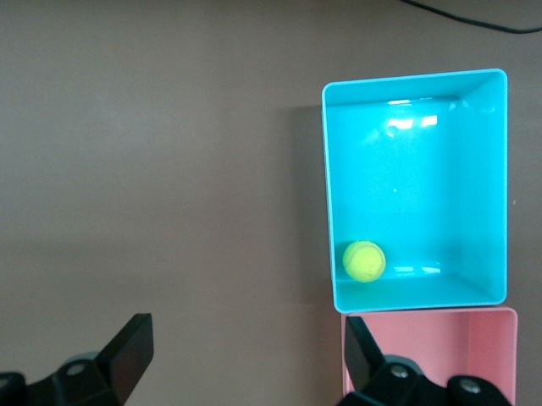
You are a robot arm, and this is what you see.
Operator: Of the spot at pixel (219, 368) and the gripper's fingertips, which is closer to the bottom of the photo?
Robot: the spot at pixel (219, 368)
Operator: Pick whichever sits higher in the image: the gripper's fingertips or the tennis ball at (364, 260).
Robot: the tennis ball at (364, 260)
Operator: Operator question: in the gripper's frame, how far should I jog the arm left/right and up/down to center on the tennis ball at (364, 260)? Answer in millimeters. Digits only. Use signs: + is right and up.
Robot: 151, -62
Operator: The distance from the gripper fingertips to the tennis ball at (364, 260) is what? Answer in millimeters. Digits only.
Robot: 360
